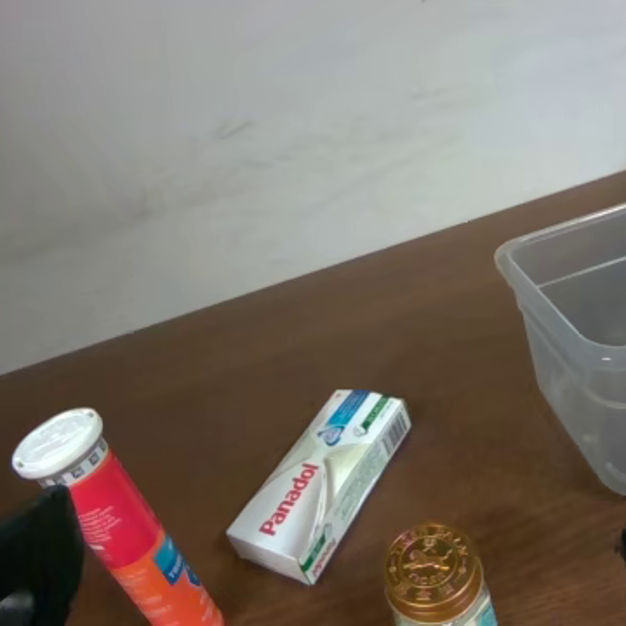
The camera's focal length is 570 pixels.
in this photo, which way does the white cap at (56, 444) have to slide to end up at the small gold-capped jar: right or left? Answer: right
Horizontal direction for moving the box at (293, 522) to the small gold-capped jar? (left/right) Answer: right
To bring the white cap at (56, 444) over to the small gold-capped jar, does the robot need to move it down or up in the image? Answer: down
